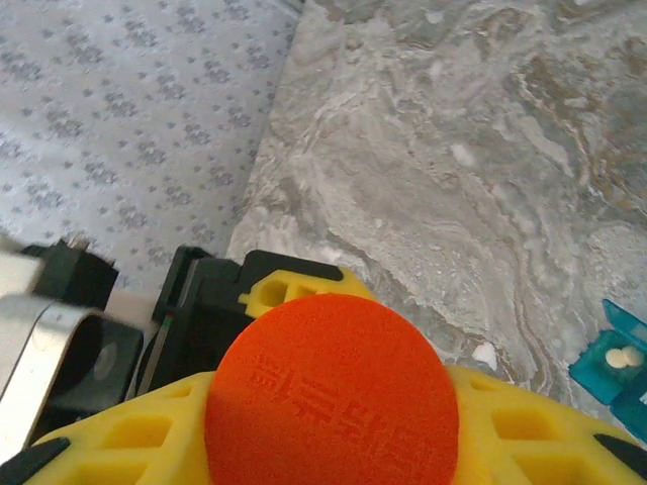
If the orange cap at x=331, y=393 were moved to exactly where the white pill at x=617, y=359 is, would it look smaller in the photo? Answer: yes
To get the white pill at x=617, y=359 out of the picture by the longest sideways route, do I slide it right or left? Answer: left
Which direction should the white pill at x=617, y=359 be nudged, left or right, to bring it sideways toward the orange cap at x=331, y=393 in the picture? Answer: left
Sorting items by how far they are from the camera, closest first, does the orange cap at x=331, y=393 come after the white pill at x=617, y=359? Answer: no
